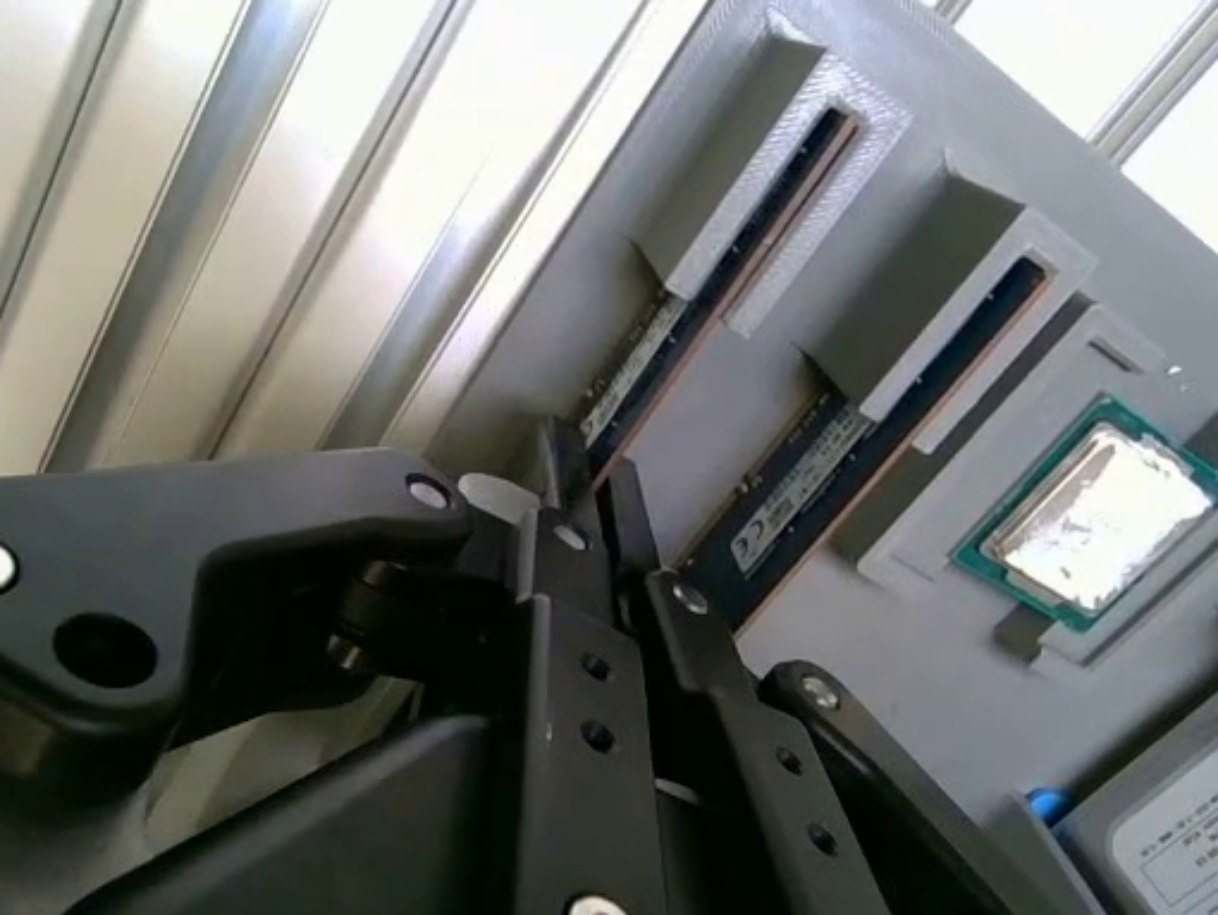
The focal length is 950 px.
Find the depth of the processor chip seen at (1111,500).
Approx. 16.3 cm.

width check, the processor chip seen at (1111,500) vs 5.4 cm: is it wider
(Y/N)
N.

